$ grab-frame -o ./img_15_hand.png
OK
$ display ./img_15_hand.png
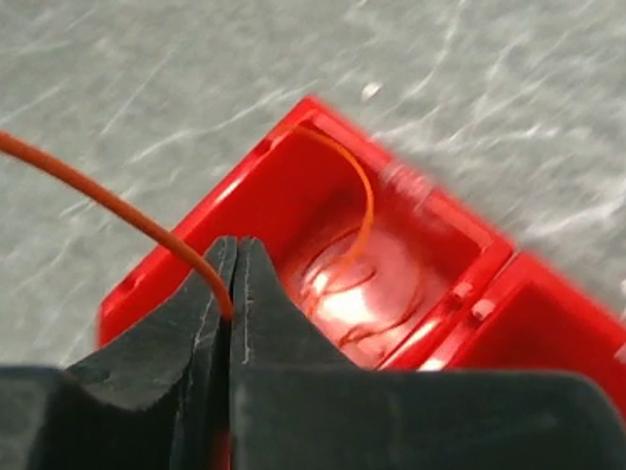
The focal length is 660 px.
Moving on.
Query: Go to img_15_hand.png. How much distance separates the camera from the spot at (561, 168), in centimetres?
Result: 35.4
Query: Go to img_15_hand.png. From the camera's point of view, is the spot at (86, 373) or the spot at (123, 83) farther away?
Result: spot at (123, 83)
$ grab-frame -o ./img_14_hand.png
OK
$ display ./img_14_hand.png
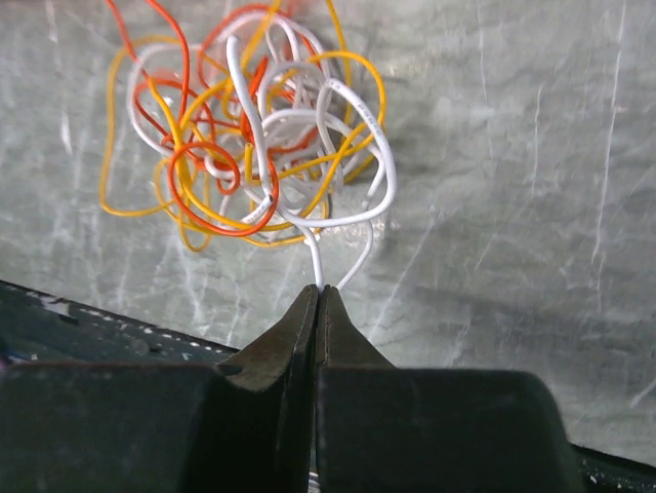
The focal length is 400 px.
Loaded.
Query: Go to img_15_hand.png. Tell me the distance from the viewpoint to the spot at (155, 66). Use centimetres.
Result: 44.2
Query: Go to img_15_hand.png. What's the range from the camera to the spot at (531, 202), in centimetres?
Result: 35.2
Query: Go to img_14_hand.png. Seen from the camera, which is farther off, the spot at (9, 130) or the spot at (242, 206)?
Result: spot at (9, 130)
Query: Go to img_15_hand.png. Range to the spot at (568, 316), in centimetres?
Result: 25.8
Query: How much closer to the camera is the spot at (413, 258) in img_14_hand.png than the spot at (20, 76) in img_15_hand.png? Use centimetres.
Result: 29.5
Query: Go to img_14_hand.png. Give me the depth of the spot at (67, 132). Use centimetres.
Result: 24.8
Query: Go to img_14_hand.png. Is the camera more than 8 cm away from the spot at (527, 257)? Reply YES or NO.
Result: YES.
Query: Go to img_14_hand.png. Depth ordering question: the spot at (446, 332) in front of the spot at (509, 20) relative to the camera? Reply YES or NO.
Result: NO.
